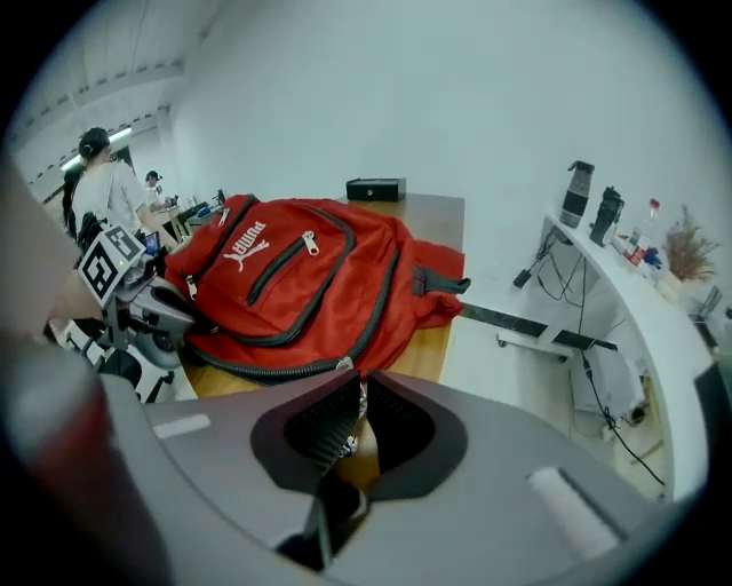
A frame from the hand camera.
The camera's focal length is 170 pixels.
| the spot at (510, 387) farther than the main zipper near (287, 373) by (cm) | 52 |
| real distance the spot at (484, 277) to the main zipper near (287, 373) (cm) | 100 |
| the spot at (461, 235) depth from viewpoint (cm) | 39 |
